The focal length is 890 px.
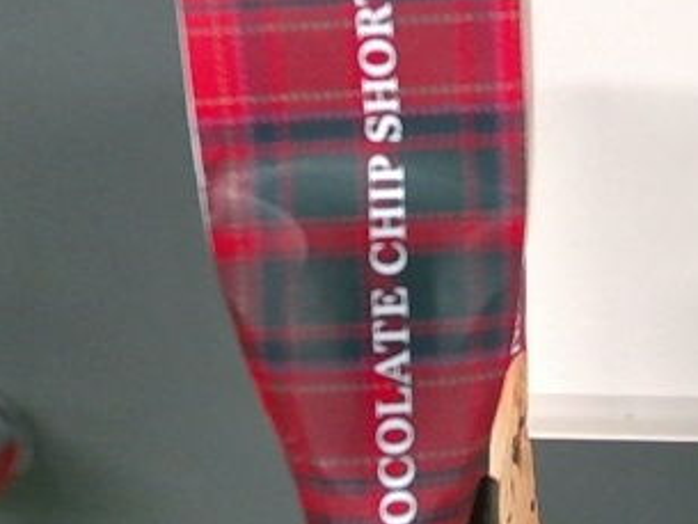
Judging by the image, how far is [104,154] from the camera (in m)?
0.407

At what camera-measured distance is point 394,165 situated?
9.4cm

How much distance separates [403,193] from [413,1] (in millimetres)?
20

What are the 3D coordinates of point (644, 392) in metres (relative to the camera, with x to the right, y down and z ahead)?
(0.136, 0.061, 0.398)

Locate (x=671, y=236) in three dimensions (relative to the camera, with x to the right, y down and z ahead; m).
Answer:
(0.143, -0.011, 0.378)

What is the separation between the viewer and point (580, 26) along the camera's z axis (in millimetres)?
361

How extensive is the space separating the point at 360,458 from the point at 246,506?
0.356 meters

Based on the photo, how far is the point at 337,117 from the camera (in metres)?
0.093

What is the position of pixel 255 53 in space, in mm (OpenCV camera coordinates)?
(-9, -21, 93)

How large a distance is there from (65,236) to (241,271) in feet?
1.117

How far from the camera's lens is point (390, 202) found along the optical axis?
95 mm

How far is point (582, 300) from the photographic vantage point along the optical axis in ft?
1.284

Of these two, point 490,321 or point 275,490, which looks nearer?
point 490,321

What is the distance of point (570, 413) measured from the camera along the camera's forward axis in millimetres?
405

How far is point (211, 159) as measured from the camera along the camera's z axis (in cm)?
9.7

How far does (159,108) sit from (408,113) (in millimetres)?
323

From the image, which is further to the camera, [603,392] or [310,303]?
[603,392]

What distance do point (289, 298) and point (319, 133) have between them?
0.060 ft

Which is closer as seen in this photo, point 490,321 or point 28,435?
point 490,321

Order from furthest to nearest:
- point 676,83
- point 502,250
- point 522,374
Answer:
point 676,83, point 522,374, point 502,250

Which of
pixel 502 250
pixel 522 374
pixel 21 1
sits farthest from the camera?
pixel 21 1

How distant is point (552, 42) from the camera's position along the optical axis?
0.364 metres
